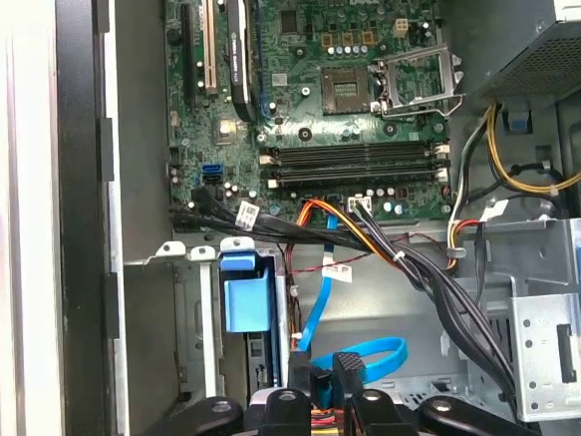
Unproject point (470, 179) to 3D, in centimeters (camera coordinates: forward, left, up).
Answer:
(35.1, -16.2, 3.5)

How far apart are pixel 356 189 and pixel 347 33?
0.139 metres

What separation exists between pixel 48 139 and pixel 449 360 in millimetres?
423

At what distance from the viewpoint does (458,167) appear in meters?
0.348

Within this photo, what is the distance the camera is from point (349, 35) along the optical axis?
0.346m

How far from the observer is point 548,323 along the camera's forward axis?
7.56 inches

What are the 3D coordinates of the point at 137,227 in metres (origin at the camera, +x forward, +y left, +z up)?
(0.231, 0.089, -0.006)

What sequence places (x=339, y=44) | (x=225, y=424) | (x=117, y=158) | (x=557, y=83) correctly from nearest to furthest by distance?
(x=225, y=424) → (x=117, y=158) → (x=557, y=83) → (x=339, y=44)

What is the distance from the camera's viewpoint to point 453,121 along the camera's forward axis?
0.356 metres

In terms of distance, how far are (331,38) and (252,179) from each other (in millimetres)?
145

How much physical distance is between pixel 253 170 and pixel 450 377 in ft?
0.833

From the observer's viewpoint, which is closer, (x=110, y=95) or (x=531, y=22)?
(x=110, y=95)

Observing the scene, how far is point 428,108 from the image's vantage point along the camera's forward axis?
337mm

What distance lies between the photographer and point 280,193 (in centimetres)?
34.2

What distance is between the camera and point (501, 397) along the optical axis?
0.226m

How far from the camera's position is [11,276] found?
14.32 inches

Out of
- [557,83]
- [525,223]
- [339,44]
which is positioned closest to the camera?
[525,223]

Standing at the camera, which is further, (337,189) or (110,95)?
(337,189)

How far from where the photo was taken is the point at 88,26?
0.194m

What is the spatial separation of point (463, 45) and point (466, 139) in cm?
8.0

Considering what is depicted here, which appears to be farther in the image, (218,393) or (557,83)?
(557,83)

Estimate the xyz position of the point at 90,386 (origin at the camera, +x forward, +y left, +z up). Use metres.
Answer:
(0.183, 0.093, -0.078)

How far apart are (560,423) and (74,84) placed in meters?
0.306
